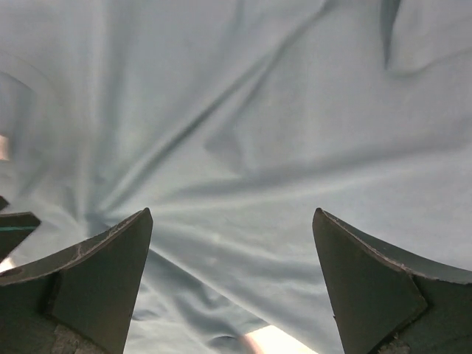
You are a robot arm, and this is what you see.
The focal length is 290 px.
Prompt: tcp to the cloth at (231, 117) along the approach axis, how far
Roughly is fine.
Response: Looks like 14 cm.

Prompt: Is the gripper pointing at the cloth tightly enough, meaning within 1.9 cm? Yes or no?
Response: no

